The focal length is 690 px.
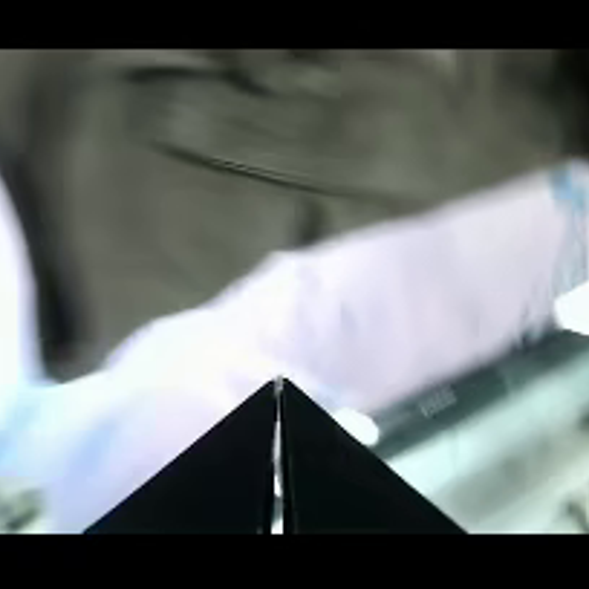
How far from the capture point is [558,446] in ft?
1.78

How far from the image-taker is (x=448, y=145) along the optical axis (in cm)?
40.7

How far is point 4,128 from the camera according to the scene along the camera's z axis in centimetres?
27.6

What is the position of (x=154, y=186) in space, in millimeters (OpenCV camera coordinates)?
(-63, -49, 313)

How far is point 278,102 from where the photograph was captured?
0.33 metres

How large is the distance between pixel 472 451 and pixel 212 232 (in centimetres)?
27.5

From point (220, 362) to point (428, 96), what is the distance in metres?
0.19

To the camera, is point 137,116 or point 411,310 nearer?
point 137,116

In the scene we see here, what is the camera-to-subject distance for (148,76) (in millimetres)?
297

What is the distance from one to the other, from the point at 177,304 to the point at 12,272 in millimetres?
82

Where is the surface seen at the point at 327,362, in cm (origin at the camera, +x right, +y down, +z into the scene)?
(2.0, 4.1, 41.7)

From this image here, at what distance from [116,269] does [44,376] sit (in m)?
0.06

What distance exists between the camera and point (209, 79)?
0.31 m

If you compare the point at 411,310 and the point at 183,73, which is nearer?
the point at 183,73

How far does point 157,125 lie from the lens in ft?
1.00

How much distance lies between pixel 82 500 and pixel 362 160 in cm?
23.3

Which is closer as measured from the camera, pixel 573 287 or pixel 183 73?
pixel 183 73

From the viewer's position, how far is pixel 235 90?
0.32 m

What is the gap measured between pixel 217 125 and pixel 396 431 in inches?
9.78

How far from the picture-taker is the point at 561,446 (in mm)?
544

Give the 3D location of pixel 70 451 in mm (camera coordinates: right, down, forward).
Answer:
(-112, 79, 344)
